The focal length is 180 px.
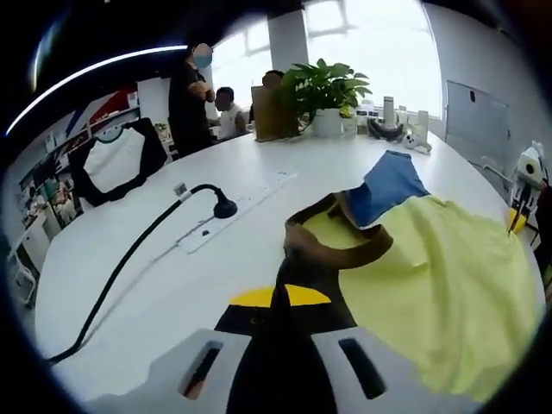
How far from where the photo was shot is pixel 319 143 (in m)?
0.629

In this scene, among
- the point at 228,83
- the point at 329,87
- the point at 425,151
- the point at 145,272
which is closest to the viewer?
the point at 145,272

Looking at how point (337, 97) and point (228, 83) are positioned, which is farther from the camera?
point (228, 83)

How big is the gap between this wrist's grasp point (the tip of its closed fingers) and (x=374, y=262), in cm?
9.4

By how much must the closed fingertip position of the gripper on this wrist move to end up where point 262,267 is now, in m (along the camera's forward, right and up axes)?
(0.051, -0.017, -0.013)

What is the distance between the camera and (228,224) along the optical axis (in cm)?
24.3

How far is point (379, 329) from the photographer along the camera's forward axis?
0.096m

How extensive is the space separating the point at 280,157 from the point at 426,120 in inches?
32.61

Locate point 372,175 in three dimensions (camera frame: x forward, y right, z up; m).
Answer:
(0.327, 0.179, 0.058)

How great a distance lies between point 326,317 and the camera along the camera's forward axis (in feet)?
0.220

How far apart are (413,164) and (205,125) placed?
55.24 inches

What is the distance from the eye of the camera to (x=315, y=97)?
0.634 m

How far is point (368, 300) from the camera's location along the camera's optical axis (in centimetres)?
12.1

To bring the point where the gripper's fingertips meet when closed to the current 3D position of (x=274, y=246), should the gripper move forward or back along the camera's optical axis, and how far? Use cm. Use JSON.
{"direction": "forward", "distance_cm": 7.7}

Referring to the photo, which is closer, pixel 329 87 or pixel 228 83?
pixel 329 87

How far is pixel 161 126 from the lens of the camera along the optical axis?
210.1 centimetres

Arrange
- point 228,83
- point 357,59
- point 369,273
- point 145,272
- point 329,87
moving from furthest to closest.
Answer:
point 228,83 > point 357,59 > point 329,87 > point 145,272 > point 369,273

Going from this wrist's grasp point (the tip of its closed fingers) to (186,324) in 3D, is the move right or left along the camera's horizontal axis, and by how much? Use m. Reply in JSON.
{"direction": "left", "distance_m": 0.081}

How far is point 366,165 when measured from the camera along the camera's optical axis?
0.405 metres

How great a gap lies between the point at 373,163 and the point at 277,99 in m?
0.507

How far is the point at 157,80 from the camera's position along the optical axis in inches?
116.52

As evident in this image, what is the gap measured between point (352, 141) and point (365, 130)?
0.211m

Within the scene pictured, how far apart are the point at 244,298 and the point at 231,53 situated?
400.6cm

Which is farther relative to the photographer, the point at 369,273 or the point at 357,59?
the point at 357,59

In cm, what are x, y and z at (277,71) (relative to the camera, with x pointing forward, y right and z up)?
(131.6, -4.6, 120.5)

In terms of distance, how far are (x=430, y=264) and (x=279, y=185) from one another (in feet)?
0.917

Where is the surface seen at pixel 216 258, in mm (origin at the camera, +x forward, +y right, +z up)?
(190, -75, -61)
